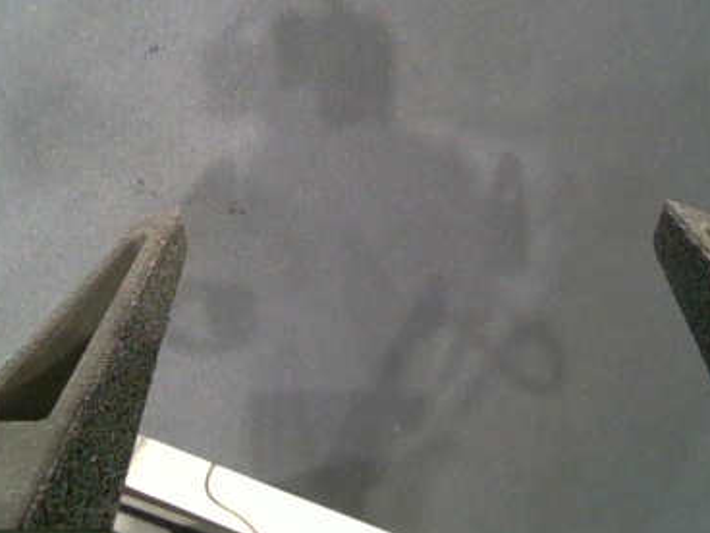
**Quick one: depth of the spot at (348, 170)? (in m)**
0.220

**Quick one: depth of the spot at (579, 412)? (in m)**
0.261

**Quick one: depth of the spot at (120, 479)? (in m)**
0.093

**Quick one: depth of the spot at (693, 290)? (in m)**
0.109

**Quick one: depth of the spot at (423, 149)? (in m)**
0.219

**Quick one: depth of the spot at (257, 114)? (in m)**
0.212

